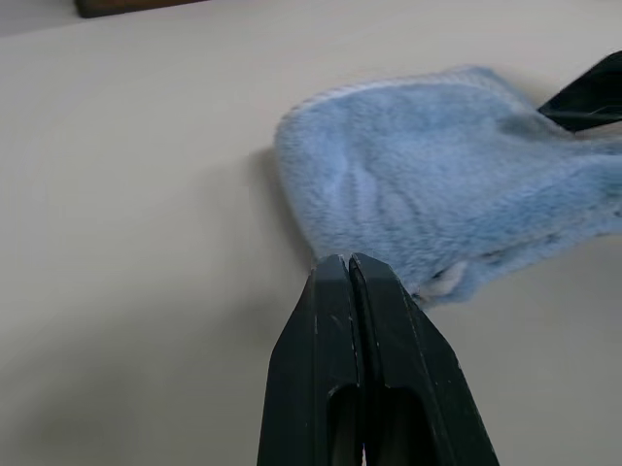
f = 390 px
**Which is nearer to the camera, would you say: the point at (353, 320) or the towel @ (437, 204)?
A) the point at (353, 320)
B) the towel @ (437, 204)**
A

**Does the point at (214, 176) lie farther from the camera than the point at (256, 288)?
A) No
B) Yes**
B

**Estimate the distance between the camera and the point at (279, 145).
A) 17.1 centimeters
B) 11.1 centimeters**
A

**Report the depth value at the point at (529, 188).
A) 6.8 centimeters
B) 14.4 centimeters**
B

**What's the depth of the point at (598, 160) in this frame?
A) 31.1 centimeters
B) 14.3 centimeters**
B

